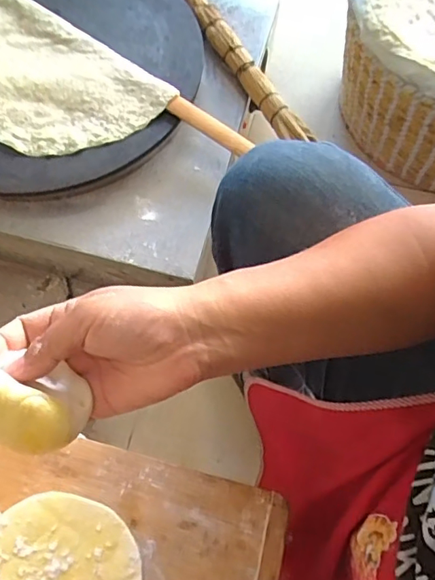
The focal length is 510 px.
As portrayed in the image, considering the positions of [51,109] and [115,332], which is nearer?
[115,332]

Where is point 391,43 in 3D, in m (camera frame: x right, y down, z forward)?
(0.254, -0.362, 0.725)

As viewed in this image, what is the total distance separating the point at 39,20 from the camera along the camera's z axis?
0.829 m

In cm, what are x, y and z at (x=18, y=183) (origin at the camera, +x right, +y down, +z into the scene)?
(-28.4, -15.3, 71.0)

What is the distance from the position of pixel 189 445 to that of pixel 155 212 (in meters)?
0.348

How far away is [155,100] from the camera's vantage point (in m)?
0.762

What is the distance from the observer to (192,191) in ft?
2.528

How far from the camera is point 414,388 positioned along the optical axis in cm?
44.7

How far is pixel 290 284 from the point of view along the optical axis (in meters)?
0.333

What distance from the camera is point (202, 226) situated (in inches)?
28.92

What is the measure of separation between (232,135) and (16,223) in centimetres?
34.0

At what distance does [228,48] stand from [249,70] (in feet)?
0.216

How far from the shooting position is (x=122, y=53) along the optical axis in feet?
2.625

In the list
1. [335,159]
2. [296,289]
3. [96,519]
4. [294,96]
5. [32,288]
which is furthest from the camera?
[294,96]

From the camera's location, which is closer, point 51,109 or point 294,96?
point 51,109

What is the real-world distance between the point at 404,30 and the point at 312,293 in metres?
0.599

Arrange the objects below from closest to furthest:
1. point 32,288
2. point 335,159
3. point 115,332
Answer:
point 115,332 → point 335,159 → point 32,288

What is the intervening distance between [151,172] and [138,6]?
340 millimetres

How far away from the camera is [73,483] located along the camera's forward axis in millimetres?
488

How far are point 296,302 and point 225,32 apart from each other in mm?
679

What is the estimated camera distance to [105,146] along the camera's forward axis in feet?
2.421

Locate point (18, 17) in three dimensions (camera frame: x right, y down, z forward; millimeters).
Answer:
(-343, -469, 833)

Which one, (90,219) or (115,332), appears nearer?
(115,332)
